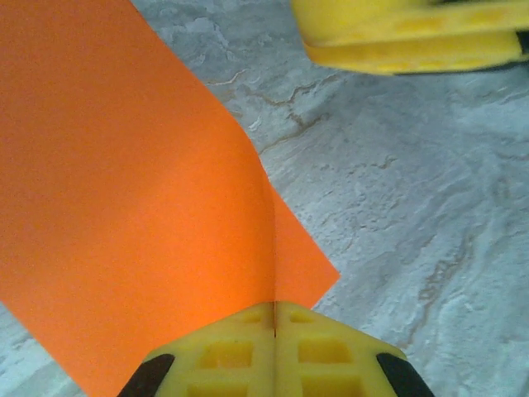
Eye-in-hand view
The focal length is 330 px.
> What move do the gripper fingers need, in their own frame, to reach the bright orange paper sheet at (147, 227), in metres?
left: 0.047 metres / up: 0.010 metres / forward: 0.035 metres
